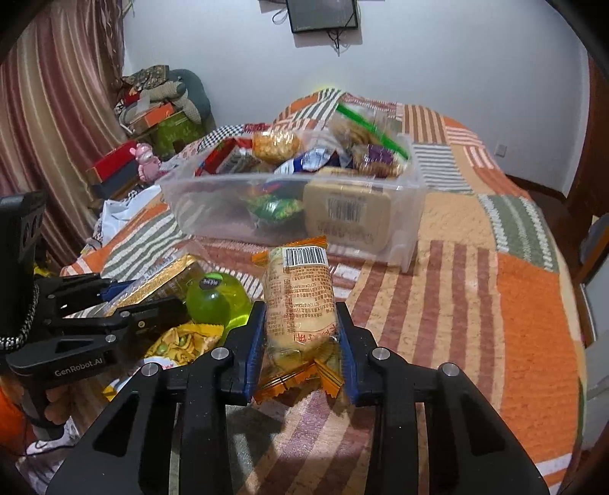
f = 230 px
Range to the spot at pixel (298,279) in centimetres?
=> 11.8 cm.
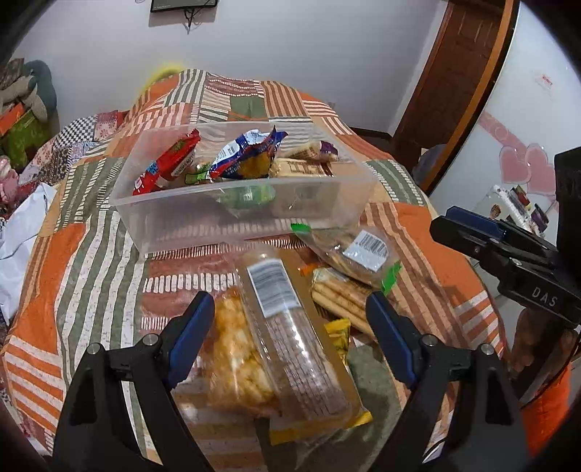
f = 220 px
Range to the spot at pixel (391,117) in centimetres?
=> 196.3 cm.
